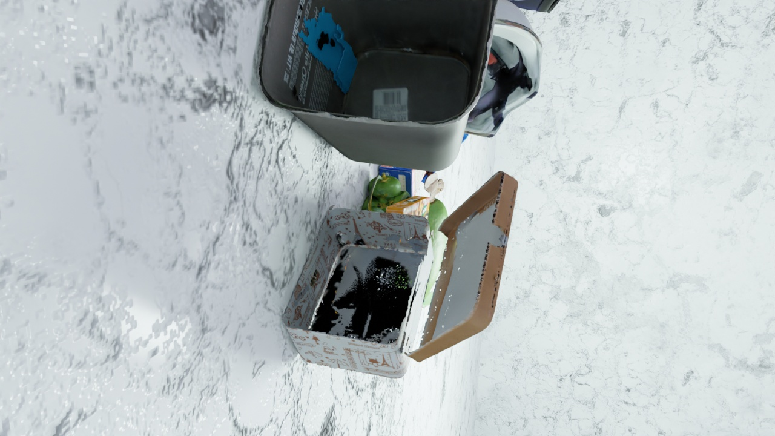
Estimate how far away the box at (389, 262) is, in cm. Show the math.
Opposite edges: (291, 292), (498, 292)
Real span ~ 22.2 cm
Apparent span = 498 - 291 = 207 px
Focal length ~ 560 px
Distance = focal length * real span / apparent span = 560 * 22.2 / 207 = 60.1 cm
